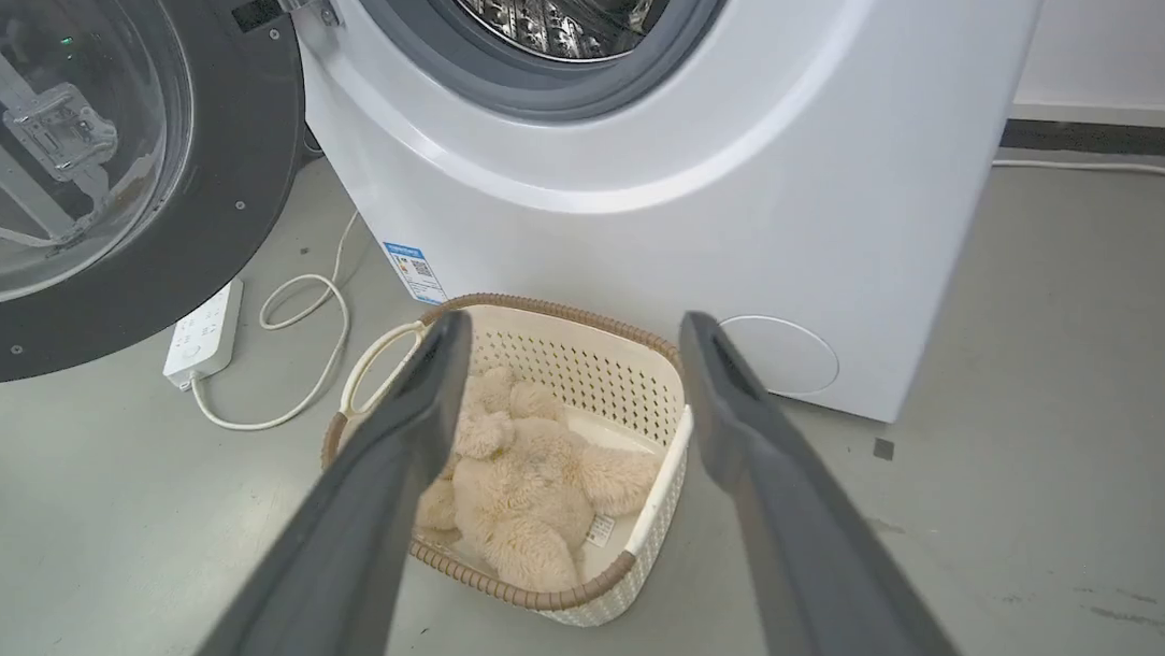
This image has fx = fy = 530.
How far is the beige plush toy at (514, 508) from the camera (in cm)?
43.6
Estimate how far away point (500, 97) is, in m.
0.45
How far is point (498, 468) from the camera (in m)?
0.45
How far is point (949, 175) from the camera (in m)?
0.30
